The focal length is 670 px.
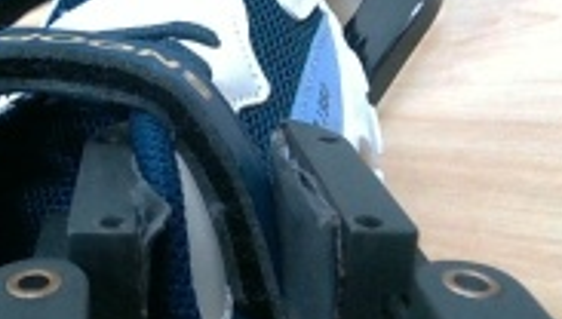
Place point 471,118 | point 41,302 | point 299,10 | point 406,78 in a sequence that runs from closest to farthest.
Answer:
1. point 41,302
2. point 299,10
3. point 471,118
4. point 406,78

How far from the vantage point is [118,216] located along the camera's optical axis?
7.5 centimetres

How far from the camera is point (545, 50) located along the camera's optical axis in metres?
0.302

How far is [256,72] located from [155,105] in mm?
57

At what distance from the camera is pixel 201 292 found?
0.288 feet

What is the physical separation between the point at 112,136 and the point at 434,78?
242mm

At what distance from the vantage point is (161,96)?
88 mm

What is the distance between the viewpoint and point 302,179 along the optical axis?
0.305 feet

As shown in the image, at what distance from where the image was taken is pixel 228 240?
0.094 m

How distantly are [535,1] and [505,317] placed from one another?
0.292m

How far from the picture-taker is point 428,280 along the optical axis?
0.255 feet

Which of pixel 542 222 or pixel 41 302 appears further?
pixel 542 222

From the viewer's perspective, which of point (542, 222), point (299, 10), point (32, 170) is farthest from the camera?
point (542, 222)

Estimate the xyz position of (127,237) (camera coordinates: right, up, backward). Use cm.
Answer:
(-1.7, -0.9, -7.3)

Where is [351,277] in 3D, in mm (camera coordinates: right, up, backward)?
(7, -13, -79)

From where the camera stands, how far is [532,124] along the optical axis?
0.270m

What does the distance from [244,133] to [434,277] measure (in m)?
0.034

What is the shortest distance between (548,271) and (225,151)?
155 mm

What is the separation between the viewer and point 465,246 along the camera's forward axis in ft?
0.767

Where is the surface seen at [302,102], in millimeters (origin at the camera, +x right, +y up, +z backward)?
(4, 12, -147)

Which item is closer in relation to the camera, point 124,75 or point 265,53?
point 124,75

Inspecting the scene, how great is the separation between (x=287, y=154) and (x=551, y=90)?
20.9 centimetres

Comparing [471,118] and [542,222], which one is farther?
[471,118]
